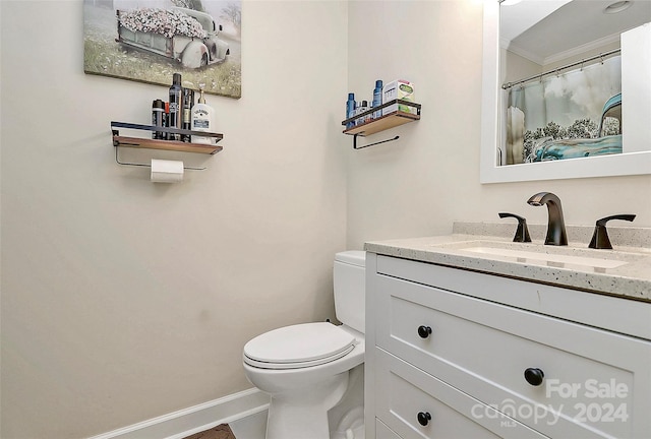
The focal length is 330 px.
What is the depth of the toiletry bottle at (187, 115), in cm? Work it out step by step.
Edge pixels: (188, 88), (187, 142)
Physical size ≈ 23.9 cm
Size in the image = √((188 - 187)² + (142 - 88)²) = 54 px
Distance from the camera = focal length · physical size / size in the image = 330 · 23.9 / 54 = 146.1 cm
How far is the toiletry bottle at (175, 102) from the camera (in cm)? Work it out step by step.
Edge pixels: (176, 72), (173, 140)
Physical size ≈ 29.6 cm
Size in the image = √((176 - 173)² + (140 - 72)²) = 68 px
Distance from the camera = focal length · physical size / size in the image = 330 · 29.6 / 68 = 143.6 cm
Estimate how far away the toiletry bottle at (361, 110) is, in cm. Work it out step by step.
Edge pixels: (364, 100), (358, 125)
Physical size ≈ 13.7 cm
Size in the image = √((364 - 358)² + (125 - 100)²) = 26 px
Distance from the camera = focal length · physical size / size in the image = 330 · 13.7 / 26 = 173.9 cm
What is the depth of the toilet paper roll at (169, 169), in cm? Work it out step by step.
Edge pixels: (150, 171), (184, 171)
Physical size ≈ 14.7 cm
Size in the image = 184 - 150 = 34 px
Distance from the camera = focal length · physical size / size in the image = 330 · 14.7 / 34 = 142.7 cm
